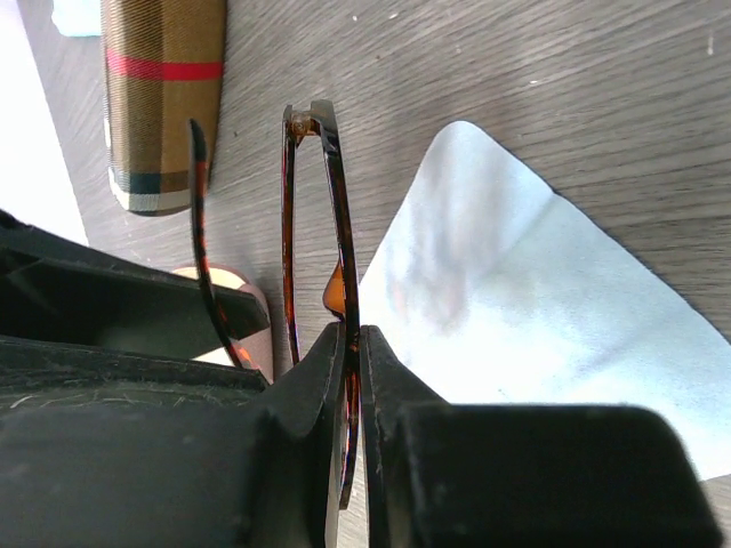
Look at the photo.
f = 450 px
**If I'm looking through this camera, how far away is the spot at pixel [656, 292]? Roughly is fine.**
5 inches

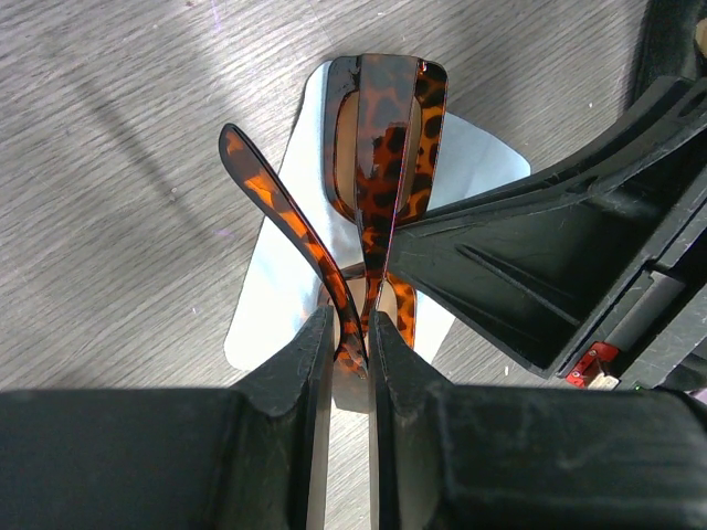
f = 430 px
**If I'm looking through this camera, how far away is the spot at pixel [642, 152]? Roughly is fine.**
5 inches

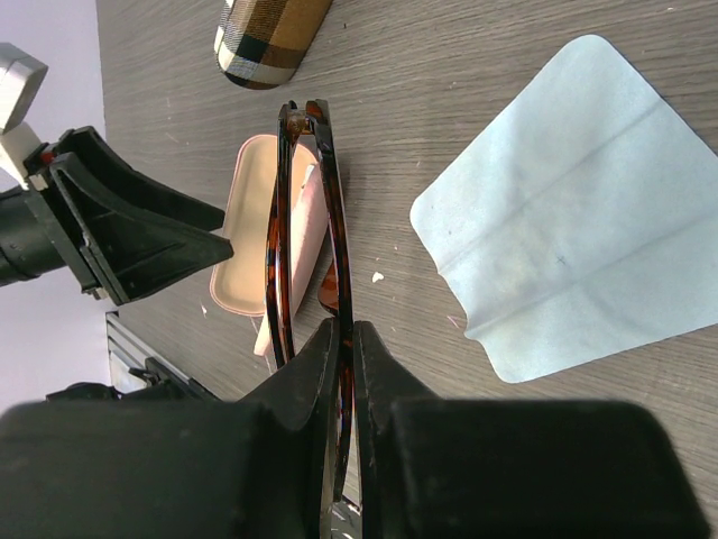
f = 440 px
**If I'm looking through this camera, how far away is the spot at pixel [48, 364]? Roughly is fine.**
30 inches

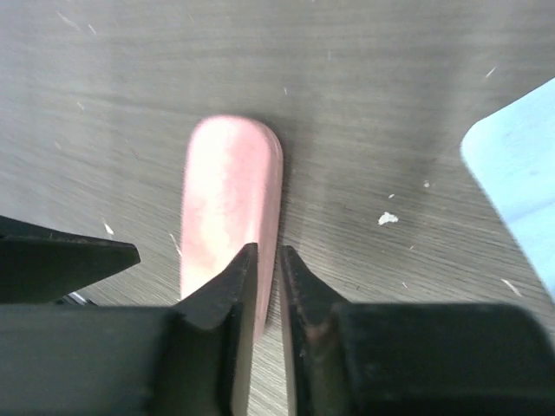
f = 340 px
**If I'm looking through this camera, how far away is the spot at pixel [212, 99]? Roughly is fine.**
9 inches

